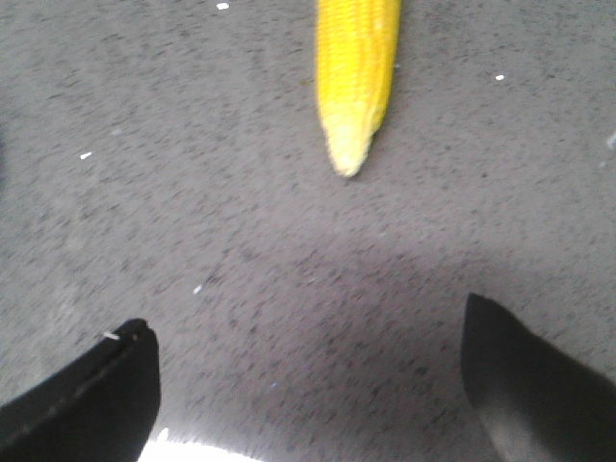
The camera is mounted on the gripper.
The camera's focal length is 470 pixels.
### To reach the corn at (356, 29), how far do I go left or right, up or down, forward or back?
Right by 0.025 m, up by 0.077 m, forward by 0.198 m

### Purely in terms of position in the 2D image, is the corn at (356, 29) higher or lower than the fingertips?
Higher

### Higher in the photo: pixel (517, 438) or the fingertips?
The fingertips

